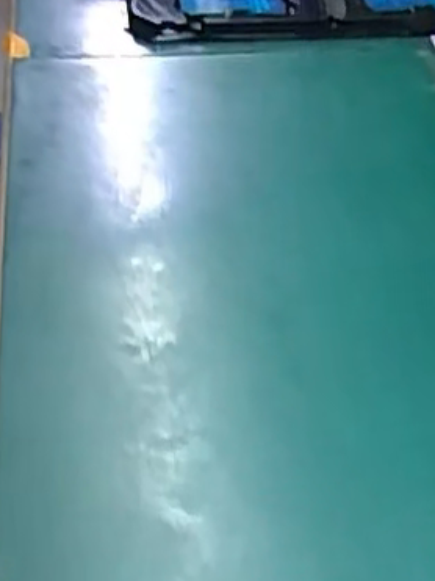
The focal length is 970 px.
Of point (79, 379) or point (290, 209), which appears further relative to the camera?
point (290, 209)

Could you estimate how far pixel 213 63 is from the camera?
66.7 cm

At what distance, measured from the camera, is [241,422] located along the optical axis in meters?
0.429

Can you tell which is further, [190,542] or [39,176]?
[39,176]

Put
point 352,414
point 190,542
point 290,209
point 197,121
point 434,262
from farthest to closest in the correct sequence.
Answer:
point 197,121
point 290,209
point 434,262
point 352,414
point 190,542

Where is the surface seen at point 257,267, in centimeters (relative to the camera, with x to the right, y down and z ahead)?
(2.1, -1.2, 49.9)

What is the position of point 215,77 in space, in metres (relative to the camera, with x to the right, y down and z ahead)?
(-0.001, -0.144, 0.659)

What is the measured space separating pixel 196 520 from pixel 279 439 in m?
0.055

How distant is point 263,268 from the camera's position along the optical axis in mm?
498

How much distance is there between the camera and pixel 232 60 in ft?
2.177

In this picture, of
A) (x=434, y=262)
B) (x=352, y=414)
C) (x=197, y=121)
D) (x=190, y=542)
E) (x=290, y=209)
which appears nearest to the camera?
(x=190, y=542)

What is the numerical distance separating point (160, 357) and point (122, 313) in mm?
31

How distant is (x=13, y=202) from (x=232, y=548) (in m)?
0.241

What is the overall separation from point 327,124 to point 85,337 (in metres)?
0.236

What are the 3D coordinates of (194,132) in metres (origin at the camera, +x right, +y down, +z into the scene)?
(-0.014, -0.100, 0.620)

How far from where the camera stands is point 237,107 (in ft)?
2.099

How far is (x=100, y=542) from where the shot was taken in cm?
37.5

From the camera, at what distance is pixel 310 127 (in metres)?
0.607

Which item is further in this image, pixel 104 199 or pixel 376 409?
pixel 104 199

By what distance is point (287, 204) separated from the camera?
54.4 centimetres

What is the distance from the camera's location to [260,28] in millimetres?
696

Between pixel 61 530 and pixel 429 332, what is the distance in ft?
0.642

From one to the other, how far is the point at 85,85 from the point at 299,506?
13.05 inches
